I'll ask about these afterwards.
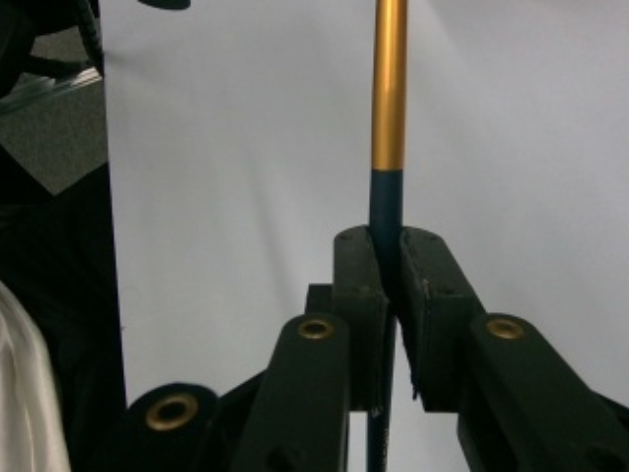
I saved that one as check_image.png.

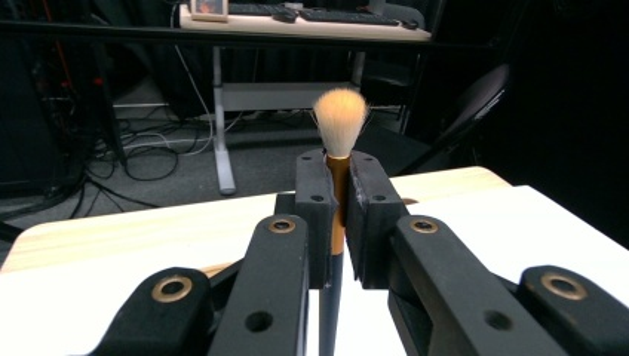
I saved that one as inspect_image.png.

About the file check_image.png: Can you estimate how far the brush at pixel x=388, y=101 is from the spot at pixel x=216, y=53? 27.2 cm
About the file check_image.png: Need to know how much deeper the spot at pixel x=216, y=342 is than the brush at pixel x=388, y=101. 15.2 cm
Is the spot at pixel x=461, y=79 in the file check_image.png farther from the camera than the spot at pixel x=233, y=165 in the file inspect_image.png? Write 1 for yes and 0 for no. 0
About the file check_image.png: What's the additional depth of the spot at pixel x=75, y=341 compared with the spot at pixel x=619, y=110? 10.9 cm
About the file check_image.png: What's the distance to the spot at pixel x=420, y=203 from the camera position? 22.7 cm
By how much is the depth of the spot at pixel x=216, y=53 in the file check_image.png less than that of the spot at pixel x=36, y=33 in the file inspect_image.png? 48.3 cm
